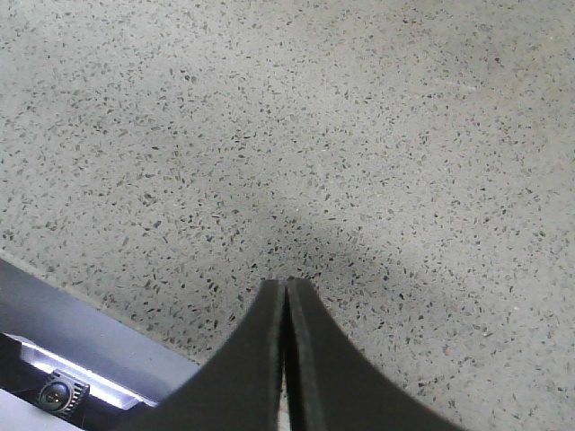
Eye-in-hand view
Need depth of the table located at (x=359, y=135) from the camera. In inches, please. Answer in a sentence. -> Seen from the camera, the table located at (x=359, y=135) lies at a depth of 9.2 inches.
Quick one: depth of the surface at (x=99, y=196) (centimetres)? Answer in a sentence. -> Measured from the camera, the surface at (x=99, y=196) is 20.0 centimetres away.
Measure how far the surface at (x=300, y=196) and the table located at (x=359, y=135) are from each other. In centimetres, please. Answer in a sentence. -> Measured in 3D, the distance from the surface at (x=300, y=196) to the table located at (x=359, y=135) is 4.9 centimetres.
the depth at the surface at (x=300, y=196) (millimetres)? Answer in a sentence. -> The depth of the surface at (x=300, y=196) is 216 millimetres.
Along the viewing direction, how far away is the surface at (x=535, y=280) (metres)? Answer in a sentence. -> Seen from the camera, the surface at (x=535, y=280) lies at a depth of 0.219 metres.
